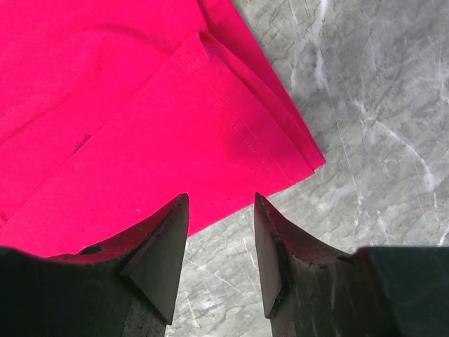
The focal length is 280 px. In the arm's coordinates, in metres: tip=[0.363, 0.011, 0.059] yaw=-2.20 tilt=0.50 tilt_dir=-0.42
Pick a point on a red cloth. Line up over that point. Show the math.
Red cloth: pixel (137, 103)
Spot straight below the gripper: (229, 170)
Gap right in the image ≈ -0.057 m
Gap up in the image ≈ 0.045 m
Image right, in the arm's axes = (cos(yaw), sin(yaw)) = (cos(-2.20), sin(-2.20)) = (-0.589, -0.808)
Image up, in the arm's axes = (-sin(yaw), cos(yaw)) = (0.808, -0.589)
Move = gap right × image right + gap up × image up = -0.057 × (-0.589, -0.808) + 0.045 × (0.808, -0.589) = (0.070, 0.020) m
New position = tip + move = (0.363, 0.011) + (0.070, 0.020) = (0.433, 0.031) m
Distance to move = √(0.070² + 0.020²) = 0.073 m
Lined up to begin with (within 0.02 m)? 0.073 ≥ 0.02, so no
